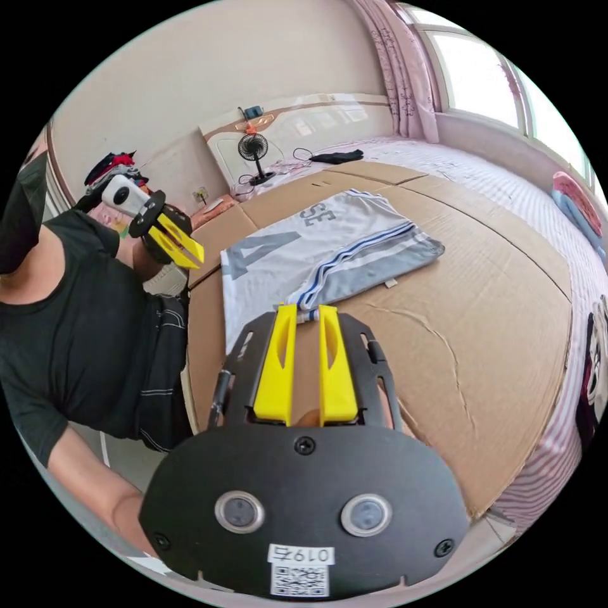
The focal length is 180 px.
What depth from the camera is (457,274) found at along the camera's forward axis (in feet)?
0.969

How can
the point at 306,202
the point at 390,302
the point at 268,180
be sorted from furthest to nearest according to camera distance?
the point at 268,180, the point at 306,202, the point at 390,302

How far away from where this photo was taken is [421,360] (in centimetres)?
23.4

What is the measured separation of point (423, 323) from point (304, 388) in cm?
22.8

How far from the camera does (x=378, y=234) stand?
386 mm

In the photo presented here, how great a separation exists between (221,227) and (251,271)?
0.533m

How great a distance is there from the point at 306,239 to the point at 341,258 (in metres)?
0.156

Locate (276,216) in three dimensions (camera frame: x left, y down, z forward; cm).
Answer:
(11.3, -37.6, 66.5)

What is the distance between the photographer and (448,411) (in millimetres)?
175

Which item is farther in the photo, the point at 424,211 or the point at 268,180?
the point at 268,180

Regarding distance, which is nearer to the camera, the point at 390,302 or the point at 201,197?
the point at 390,302

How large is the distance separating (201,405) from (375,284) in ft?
1.391

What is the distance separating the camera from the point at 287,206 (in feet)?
2.312

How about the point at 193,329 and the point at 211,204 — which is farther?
the point at 211,204

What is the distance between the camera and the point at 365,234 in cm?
41.0

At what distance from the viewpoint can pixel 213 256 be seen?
618 mm

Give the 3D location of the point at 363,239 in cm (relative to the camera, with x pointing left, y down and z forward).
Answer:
(-13.9, -16.1, 38.5)

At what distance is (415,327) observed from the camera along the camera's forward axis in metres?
0.267

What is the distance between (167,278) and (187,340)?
4.107ft

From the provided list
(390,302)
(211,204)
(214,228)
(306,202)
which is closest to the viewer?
(390,302)

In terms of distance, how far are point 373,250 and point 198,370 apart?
1.579ft

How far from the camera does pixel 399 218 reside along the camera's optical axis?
39.7 cm

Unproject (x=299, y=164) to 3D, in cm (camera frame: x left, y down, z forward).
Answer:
(4.5, -129.4, 129.1)
